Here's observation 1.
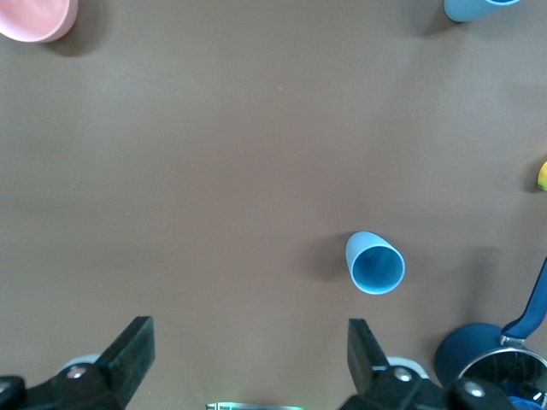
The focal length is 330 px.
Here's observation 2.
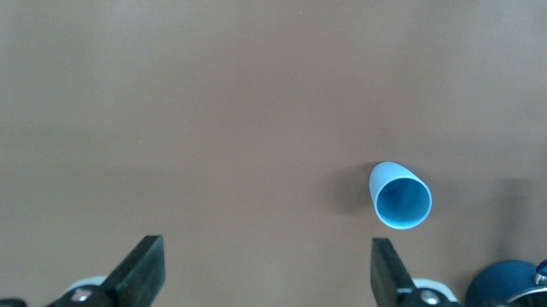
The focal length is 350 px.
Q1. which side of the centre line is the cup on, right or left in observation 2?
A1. right

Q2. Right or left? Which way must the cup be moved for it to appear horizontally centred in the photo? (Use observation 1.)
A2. left

